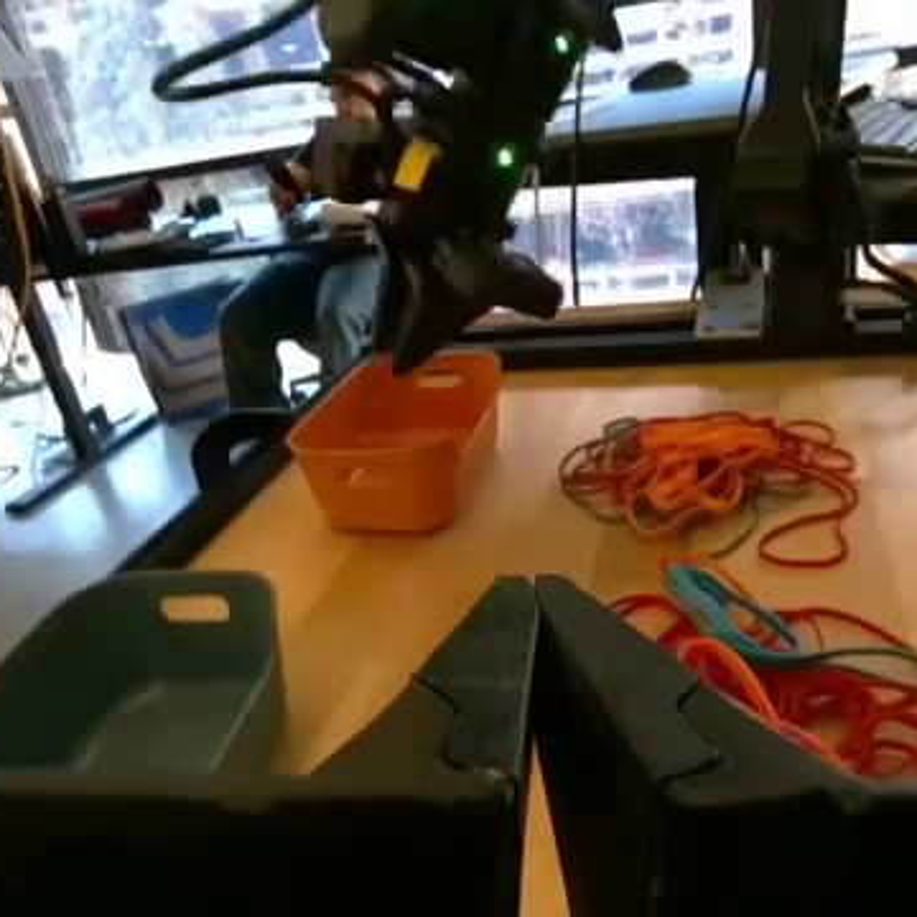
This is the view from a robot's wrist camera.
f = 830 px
Where's the yellow tag near x=421, y=151 relative to the claw, left or right? Tell me briefly. Answer: It's left for the yellow tag near x=421, y=151.
Tell me the up/down offset of the yellow tag near x=421, y=151 relative to the end effector's line of sight in the wrist image. Tell me briefly. Answer: That's 6.3 centimeters up, gripper frame.
How far does the TCP still need to travel forward to reach the level of the yellow tag near x=421, y=151? Tell me briefly. Answer: 33.6 centimeters from the fingertips.
How far is the fingertip position from the orange basket near x=370, y=462? Tell me briefly. Answer: 35.6 centimeters, roughly.
